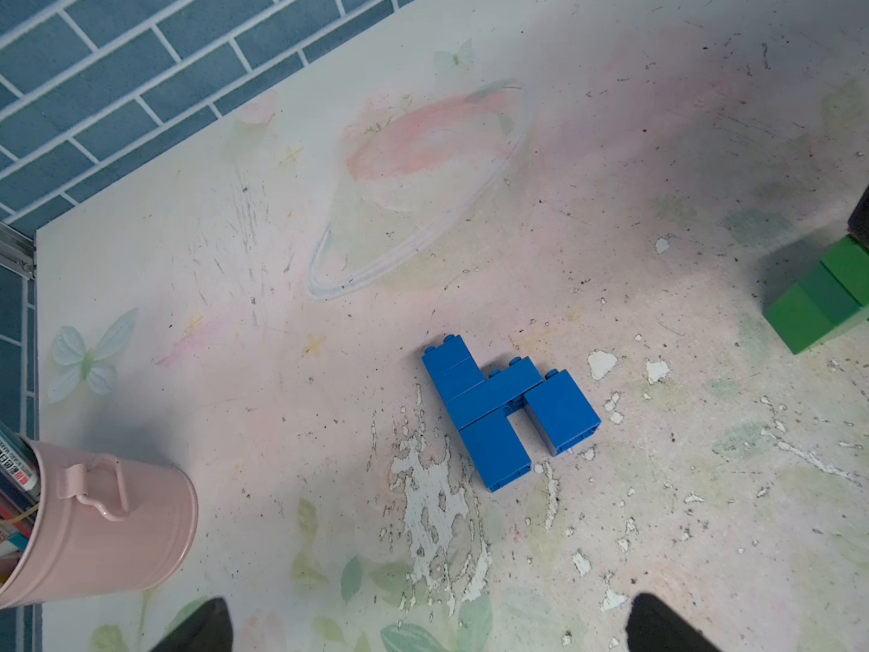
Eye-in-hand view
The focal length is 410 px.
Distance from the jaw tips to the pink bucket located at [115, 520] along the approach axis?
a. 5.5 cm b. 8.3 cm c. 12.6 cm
c. 12.6 cm
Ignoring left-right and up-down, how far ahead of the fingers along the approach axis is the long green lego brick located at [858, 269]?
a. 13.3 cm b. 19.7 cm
a. 13.3 cm
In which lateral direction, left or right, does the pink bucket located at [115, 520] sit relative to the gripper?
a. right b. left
b. left
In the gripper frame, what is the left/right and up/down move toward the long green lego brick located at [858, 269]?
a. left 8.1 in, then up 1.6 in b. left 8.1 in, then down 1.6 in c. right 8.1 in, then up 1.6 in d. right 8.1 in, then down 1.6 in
c. right 8.1 in, then up 1.6 in
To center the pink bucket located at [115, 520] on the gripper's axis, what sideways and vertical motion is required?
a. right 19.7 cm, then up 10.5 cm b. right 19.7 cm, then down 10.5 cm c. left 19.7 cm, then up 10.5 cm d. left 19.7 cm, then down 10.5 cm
d. left 19.7 cm, then down 10.5 cm
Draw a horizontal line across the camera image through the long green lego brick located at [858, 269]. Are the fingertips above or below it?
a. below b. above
a. below
